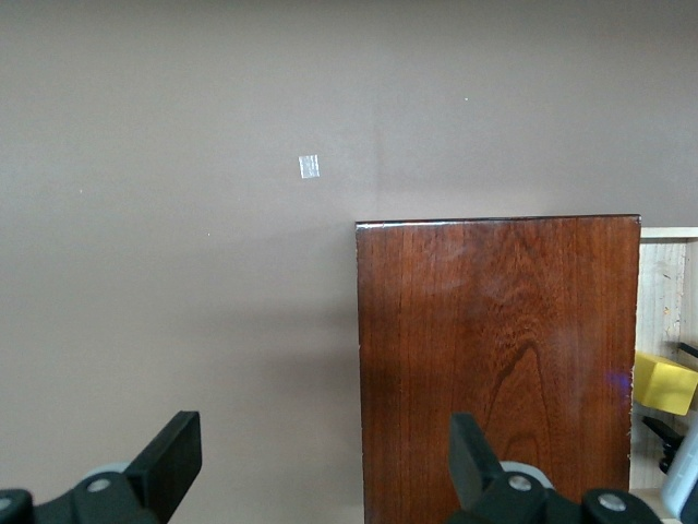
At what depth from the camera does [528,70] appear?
0.560 meters

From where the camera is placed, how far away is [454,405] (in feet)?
1.283

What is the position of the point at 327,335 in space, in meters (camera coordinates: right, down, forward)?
(-0.035, 0.097, 0.595)

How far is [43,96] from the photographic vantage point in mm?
556

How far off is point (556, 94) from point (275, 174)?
0.394 meters

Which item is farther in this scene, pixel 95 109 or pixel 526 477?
pixel 95 109

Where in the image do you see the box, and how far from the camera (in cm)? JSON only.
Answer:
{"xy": [496, 360], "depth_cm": 38.7}

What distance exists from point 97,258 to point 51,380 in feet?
0.625

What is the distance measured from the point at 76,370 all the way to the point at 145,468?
0.594m

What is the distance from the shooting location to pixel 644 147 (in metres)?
0.572

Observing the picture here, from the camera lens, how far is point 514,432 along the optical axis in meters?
0.395

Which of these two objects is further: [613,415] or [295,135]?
[295,135]

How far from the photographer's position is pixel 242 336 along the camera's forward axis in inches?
23.38

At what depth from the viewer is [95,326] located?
59.0 centimetres

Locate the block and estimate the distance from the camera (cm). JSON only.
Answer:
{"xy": [663, 383], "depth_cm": 43.4}

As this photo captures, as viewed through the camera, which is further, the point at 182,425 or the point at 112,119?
the point at 112,119

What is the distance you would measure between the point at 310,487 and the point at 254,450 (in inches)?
3.89

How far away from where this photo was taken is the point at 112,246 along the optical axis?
1.899 feet

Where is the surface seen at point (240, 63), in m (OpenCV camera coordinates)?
(-0.148, -0.268, 0.555)
